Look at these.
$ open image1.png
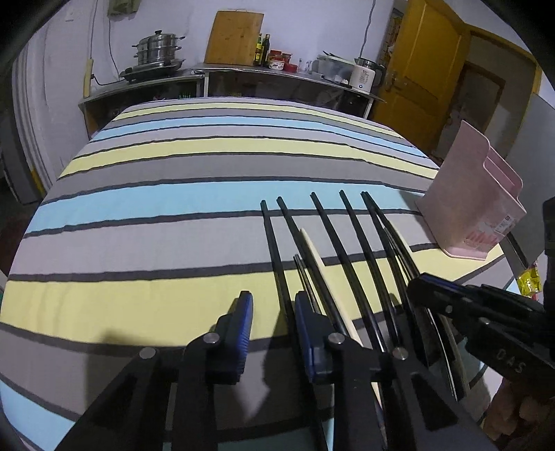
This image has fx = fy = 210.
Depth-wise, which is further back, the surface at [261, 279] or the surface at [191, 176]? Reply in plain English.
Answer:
Looking at the surface at [261, 279] and the surface at [191, 176], the one further back is the surface at [191, 176].
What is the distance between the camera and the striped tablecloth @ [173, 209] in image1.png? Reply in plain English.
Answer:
The striped tablecloth @ [173, 209] in image1.png is at a depth of 7 inches.
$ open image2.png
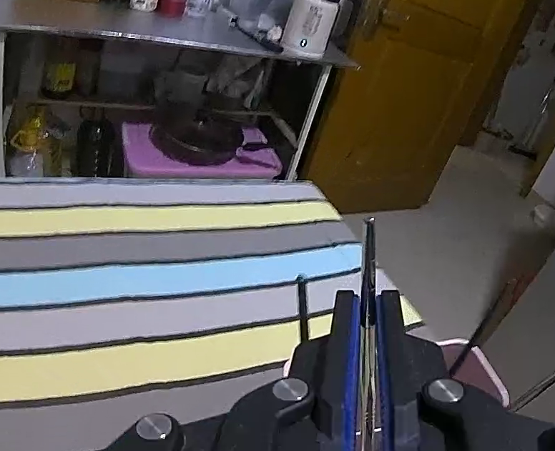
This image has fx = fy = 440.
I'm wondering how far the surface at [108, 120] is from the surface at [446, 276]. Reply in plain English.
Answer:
The 3D distance between the surface at [446, 276] and the surface at [108, 120] comes to 60 inches.
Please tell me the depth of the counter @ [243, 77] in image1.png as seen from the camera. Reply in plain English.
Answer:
The counter @ [243, 77] in image1.png appears at a camera distance of 42 inches.
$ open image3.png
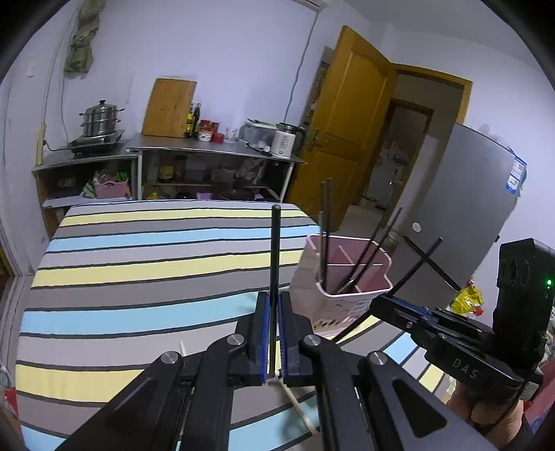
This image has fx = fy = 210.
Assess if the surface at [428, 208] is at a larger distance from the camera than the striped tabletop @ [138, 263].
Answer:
yes
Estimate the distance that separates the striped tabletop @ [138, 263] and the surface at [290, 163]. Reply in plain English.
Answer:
The estimated distance from the surface at [290, 163] to the striped tabletop @ [138, 263] is 51 inches.
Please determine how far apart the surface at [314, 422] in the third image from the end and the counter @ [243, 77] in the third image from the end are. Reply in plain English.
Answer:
Measured point to point, the surface at [314, 422] in the third image from the end and the counter @ [243, 77] in the third image from the end are 62 inches apart.
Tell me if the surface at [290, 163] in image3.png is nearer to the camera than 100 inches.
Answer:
yes
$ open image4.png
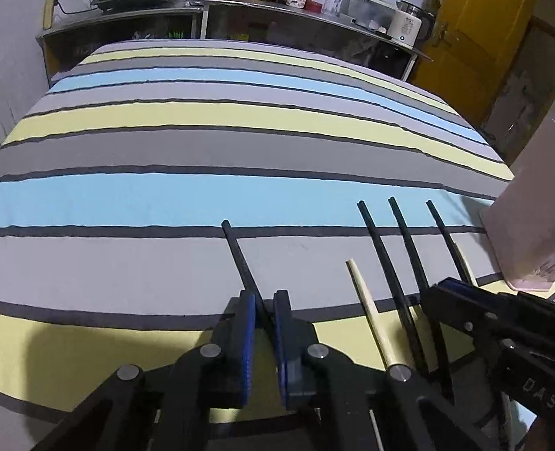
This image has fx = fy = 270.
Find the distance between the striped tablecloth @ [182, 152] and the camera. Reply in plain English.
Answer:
The photo places the striped tablecloth @ [182, 152] at a depth of 7 inches.
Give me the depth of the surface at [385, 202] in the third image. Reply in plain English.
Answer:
The range from the camera to the surface at [385, 202] in the third image is 144 inches.
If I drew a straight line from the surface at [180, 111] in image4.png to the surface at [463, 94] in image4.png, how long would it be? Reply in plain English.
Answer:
Going straight from the surface at [180, 111] in image4.png to the surface at [463, 94] in image4.png covers 75 inches.
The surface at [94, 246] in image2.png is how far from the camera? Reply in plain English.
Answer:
The surface at [94, 246] in image2.png lies at roughly 19 inches from the camera.
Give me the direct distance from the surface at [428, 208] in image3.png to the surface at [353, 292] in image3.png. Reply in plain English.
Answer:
A straight line from the surface at [428, 208] in image3.png to the surface at [353, 292] in image3.png would be 40 inches long.
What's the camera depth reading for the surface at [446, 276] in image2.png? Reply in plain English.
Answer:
Along the camera's viewing axis, the surface at [446, 276] in image2.png is 71 inches out.
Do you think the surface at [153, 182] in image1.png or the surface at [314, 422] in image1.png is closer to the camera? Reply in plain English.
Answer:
From the camera's viewpoint, the closer of the surface at [153, 182] in image1.png and the surface at [314, 422] in image1.png is the surface at [314, 422] in image1.png.
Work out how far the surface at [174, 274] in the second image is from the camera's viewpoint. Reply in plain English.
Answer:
The surface at [174, 274] in the second image lies at roughly 19 inches from the camera.
